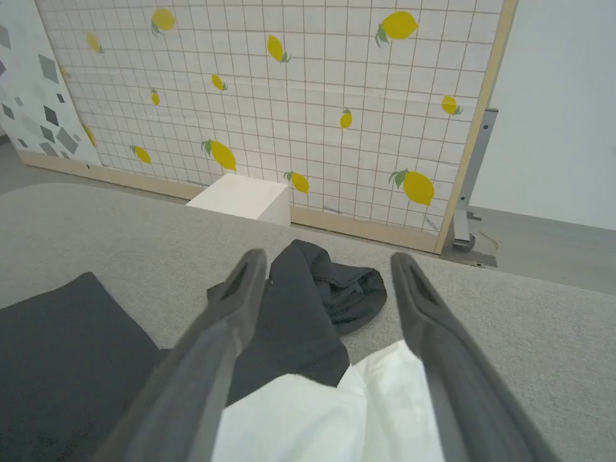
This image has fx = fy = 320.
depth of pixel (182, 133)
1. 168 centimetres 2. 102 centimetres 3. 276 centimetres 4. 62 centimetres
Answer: 2. 102 centimetres
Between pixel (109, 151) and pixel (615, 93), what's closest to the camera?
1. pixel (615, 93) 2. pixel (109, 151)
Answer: 1. pixel (615, 93)
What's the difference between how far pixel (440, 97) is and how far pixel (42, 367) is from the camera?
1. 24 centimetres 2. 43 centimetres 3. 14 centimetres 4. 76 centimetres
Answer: 2. 43 centimetres
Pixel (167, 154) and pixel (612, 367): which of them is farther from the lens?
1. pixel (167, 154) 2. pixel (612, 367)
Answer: 1. pixel (167, 154)
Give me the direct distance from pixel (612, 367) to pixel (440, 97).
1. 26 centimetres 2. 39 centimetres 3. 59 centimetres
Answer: 3. 59 centimetres
